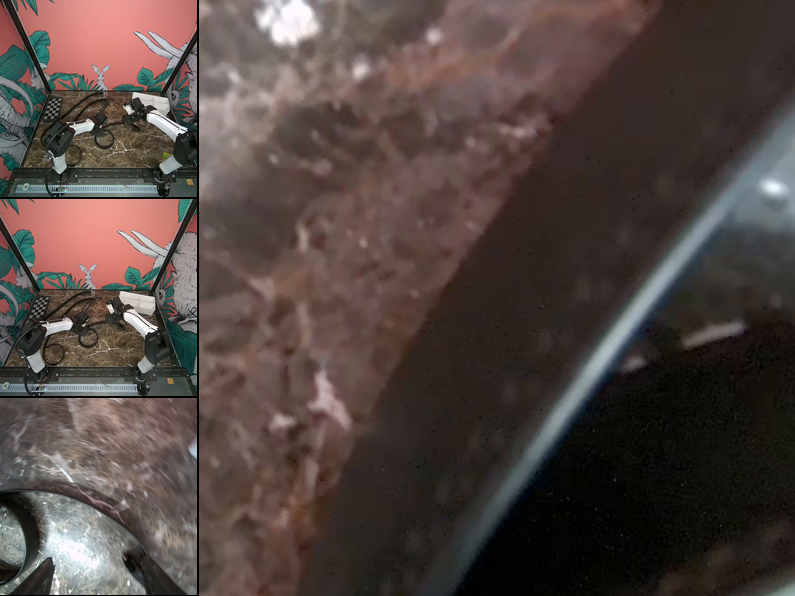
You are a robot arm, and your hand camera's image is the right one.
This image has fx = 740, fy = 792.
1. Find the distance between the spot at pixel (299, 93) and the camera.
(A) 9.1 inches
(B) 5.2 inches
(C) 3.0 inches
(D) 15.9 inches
(C) 3.0 inches
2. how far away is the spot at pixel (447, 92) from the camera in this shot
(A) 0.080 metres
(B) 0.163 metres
(A) 0.080 metres
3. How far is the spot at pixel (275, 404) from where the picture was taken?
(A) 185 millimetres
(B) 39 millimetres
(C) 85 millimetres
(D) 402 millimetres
(C) 85 millimetres
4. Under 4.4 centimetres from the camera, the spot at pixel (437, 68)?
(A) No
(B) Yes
(A) No
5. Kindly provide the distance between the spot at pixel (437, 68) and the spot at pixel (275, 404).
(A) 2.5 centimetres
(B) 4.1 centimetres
(B) 4.1 centimetres
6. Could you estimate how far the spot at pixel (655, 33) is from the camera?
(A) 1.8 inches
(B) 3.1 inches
(B) 3.1 inches
